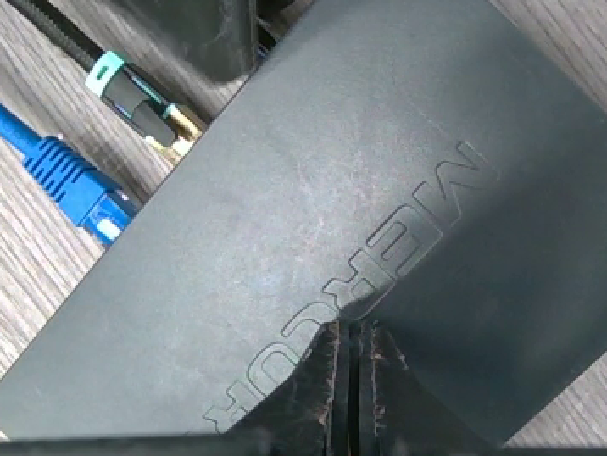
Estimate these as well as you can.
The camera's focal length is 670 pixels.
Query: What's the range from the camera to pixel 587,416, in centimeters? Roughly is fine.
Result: Depth: 16 centimeters.
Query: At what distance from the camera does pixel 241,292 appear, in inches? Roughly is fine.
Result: The depth is 6 inches.
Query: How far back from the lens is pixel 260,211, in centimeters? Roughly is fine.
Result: Roughly 15 centimeters from the viewpoint.
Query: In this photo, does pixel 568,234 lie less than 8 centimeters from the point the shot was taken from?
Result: no
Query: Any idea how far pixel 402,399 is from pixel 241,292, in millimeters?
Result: About 68 millimeters, straight-line.
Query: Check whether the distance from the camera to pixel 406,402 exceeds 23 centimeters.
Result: no
